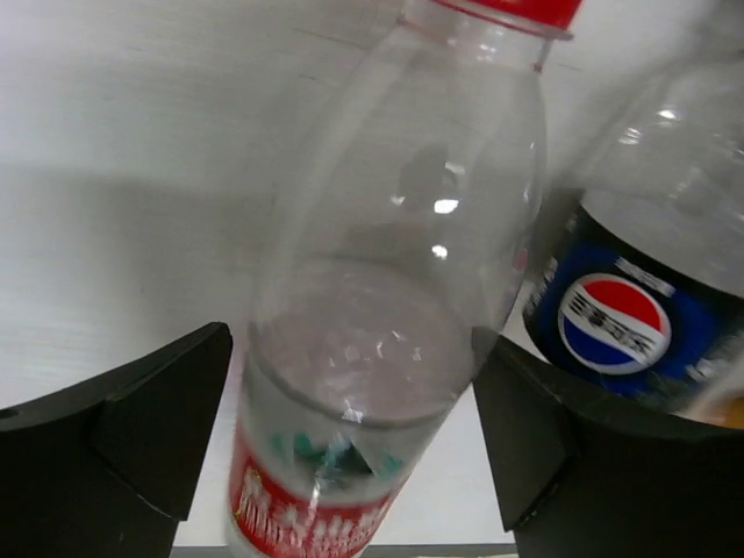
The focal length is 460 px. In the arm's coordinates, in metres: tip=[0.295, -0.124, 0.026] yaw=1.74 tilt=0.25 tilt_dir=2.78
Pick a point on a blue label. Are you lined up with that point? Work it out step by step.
Blue label: at (613, 316)
Going straight down, the gripper lands at: (346, 334)
Error right in the picture ≈ 0.065 m
Error up in the picture ≈ 0.026 m
Picture right, in the arm's axes = (cos(yaw), sin(yaw)) = (cos(1.74), sin(1.74)) = (-0.168, 0.986)
Picture up, in the arm's axes = (-sin(yaw), cos(yaw)) = (-0.986, -0.168)
Move = error right × picture right + error up × picture up = 0.065 × (-0.168, 0.986) + 0.026 × (-0.986, -0.168) = (-0.037, 0.060) m
Goal = tip + move = (0.295, -0.124) + (-0.037, 0.060) = (0.258, -0.064) m
Length of the move = √((-0.037)² + 0.060²) = 0.070 m
Lined up (within 0.02 m)? 0.070 ≥ 0.02, so no
